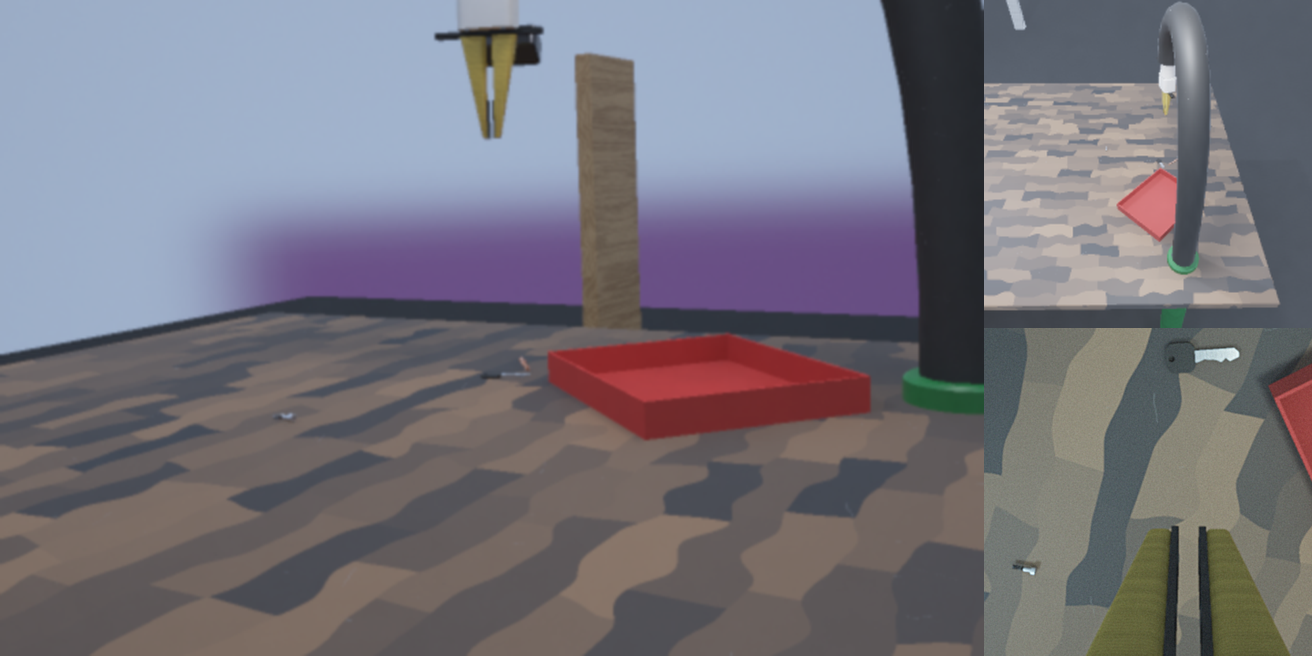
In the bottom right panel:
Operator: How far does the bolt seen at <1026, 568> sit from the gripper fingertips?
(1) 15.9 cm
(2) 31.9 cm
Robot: (2) 31.9 cm
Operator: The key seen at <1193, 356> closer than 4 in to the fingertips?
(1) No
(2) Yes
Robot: (1) No
